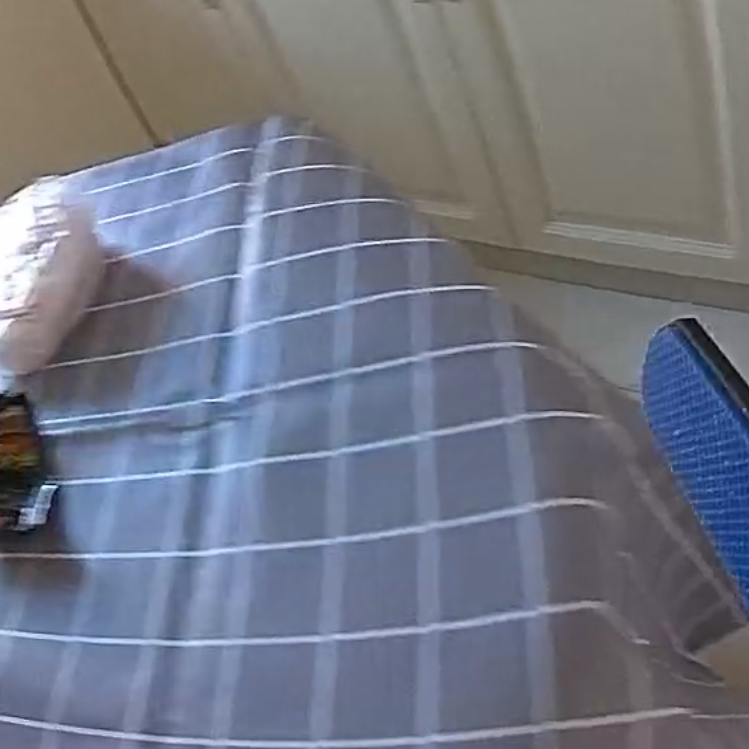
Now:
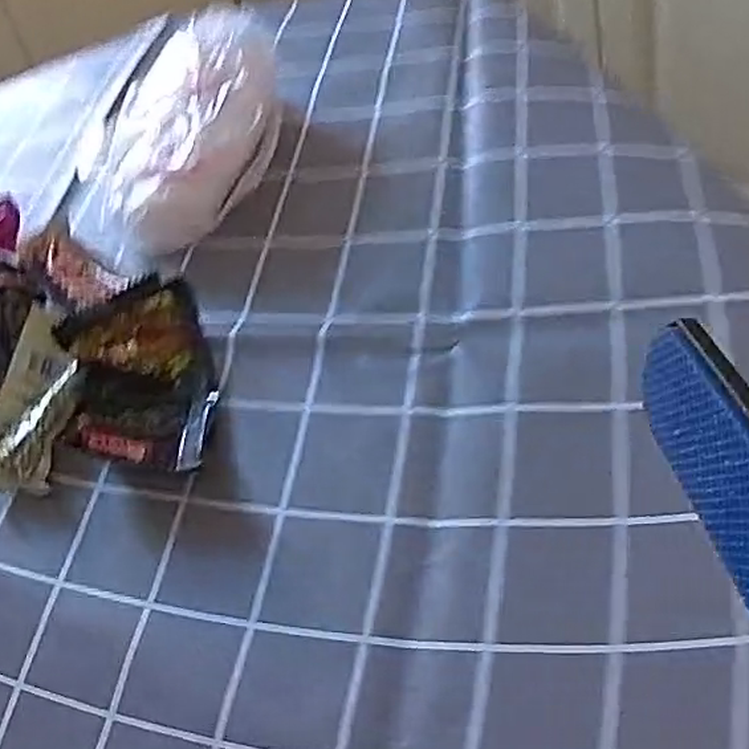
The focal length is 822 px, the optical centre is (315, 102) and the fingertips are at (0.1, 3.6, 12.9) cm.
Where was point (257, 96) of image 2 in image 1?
[79, 244]
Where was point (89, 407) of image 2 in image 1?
out of view
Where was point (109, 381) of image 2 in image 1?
out of view
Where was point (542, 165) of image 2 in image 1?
[297, 268]
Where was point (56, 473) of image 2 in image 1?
out of view
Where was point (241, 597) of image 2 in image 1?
[72, 621]
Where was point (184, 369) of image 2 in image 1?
[30, 461]
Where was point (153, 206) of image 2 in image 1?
[4, 341]
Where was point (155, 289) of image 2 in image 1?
[7, 403]
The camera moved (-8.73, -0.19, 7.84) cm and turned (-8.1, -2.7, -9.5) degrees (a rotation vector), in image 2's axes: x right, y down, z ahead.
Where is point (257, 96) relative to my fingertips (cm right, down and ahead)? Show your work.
Same point in image 1: (79, 244)
Lens distortion: too large to triangulate
Estimated depth ≈ 34.8 cm
Right of the camera = (x - centre x) × depth / focal length = (257 - 315) × 34.8 / 822 = -2.5 cm
Down from the camera = (y - centre y) × depth / focal length = (96 - 102) × 34.8 / 822 = -0.3 cm
Offset = (right, down, depth) - fingertips = (-2.5, -0.3, 34.8) - (0.1, 3.6, 12.9) = (-2.6, -3.9, 21.9) cm
Is that point where the fingertips would close? no
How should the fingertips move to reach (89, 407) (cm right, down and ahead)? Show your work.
Same point in image 1: out of view, so can't triangulate
Estimated depth ≈ 26.8 cm
Right of the camera ≈ -8.0 cm
Down from the camera ≈ 10.8 cm
Offset = (right, down, depth) - fingertips = (-8.0, 10.8, 26.8) - (0.1, 3.6, 12.9) = (-8.1, 7.2, 13.9) cm
Is that point where the fingertips would close? no
